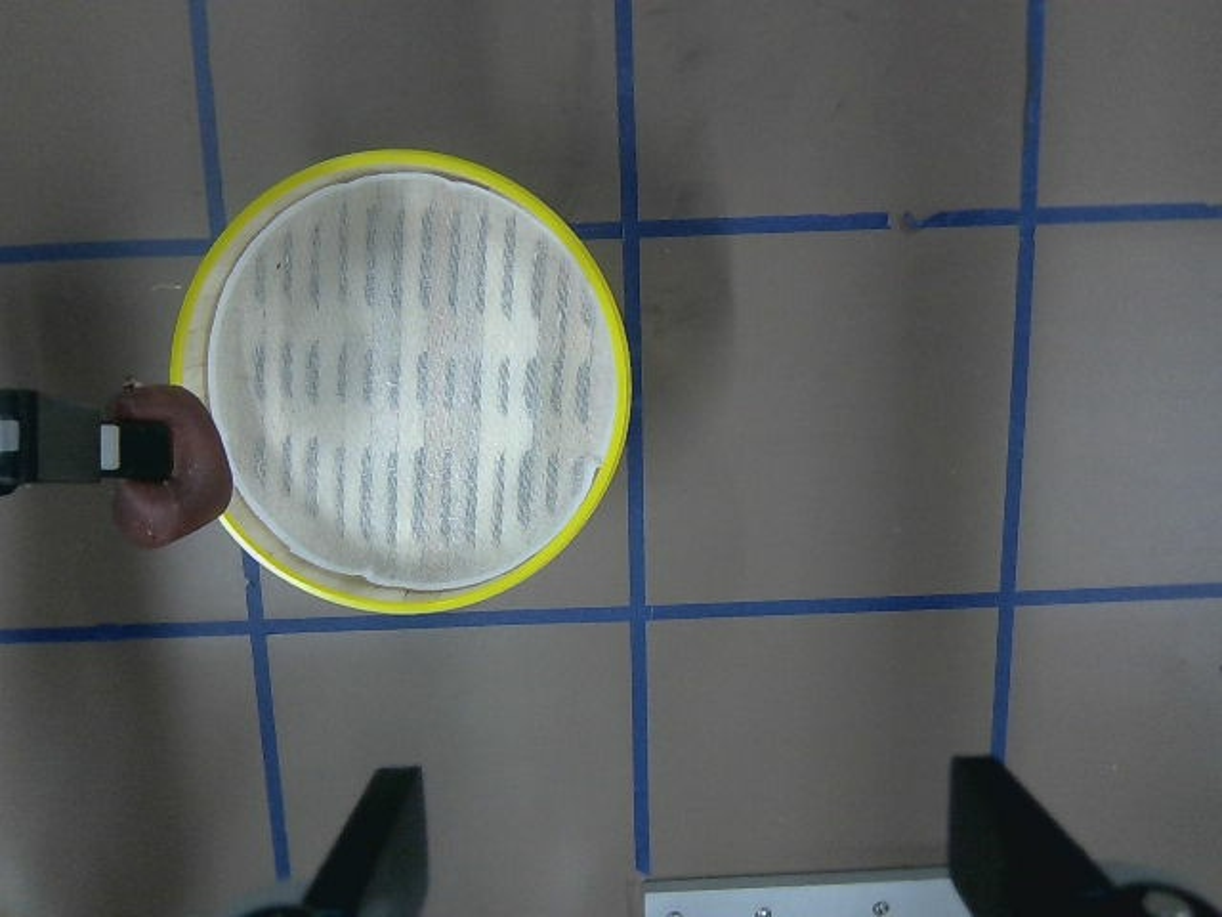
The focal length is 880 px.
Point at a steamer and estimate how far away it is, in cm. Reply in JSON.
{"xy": [411, 430], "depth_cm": 45.7}
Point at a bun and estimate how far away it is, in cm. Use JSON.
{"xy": [167, 490], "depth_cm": 35.5}
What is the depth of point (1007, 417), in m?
0.548
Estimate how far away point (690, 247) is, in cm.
52.7
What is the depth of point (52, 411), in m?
0.277
